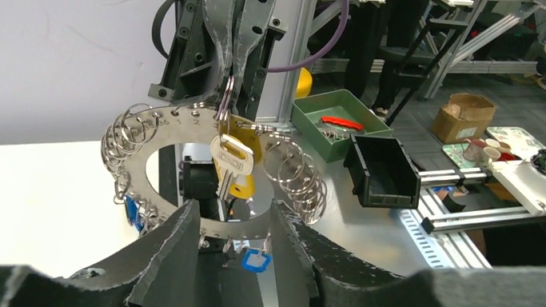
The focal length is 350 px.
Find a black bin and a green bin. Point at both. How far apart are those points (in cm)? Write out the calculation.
Black bin: pixel (384, 177), depth ≈ 80.4 cm
Green bin: pixel (336, 103), depth ≈ 100.5 cm
Difference across the image ≈ 21.4 cm
Depth difference = 100.5 − 80.4 = 20.1 cm
Straight-line distance = √(difference across the image² + depth difference²) = √(21.4² + 20.1²) = 29.4 cm
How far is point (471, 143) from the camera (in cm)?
224.9
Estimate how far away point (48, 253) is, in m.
0.597
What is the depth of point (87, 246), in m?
0.615
